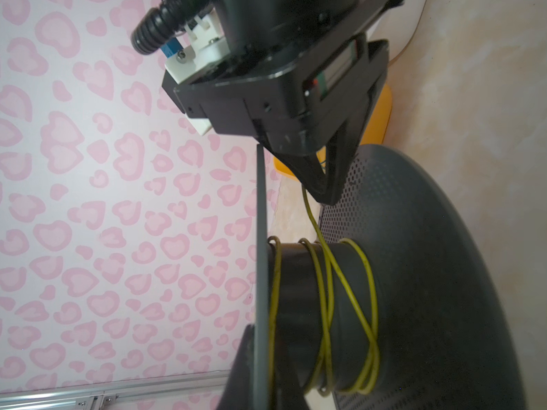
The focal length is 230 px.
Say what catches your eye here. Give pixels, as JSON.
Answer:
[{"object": "yellow cable", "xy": [330, 284]}, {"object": "hub", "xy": [298, 305]}]

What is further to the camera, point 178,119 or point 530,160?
point 178,119

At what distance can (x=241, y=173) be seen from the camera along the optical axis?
0.610m

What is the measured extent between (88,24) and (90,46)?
0.123ft

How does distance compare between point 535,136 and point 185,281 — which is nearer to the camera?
point 535,136

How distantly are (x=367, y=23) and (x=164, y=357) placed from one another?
82.8 cm

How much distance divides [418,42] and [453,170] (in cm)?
16.3

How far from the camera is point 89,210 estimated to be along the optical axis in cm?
51.4

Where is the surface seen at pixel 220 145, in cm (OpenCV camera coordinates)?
(-13.6, -13.9, 57.5)

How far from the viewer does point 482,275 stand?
0.226ft

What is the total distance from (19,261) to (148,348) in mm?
373

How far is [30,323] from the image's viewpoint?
1.713 feet

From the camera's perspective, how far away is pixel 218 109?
9.2 centimetres

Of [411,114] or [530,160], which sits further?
[411,114]

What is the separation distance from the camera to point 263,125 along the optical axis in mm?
87

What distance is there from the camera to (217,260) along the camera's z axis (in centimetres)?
64.5

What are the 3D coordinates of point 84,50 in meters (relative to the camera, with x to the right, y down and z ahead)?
(-0.381, -0.291, 0.446)

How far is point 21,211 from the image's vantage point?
47.2 cm
